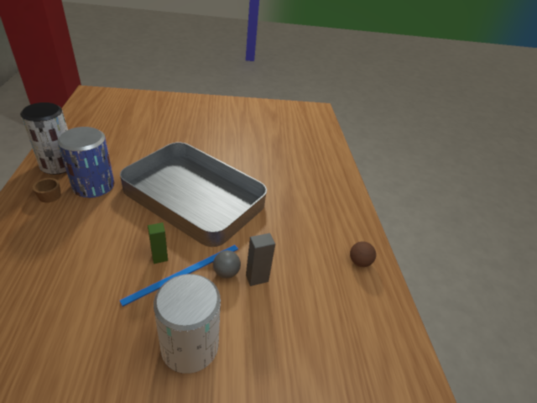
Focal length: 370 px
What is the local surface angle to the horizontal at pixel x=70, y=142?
1°

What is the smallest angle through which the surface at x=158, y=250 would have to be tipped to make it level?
90°

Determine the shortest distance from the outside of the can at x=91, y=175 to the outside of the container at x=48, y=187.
16mm

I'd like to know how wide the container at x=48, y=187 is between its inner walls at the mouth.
34mm

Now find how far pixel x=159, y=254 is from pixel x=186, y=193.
173mm

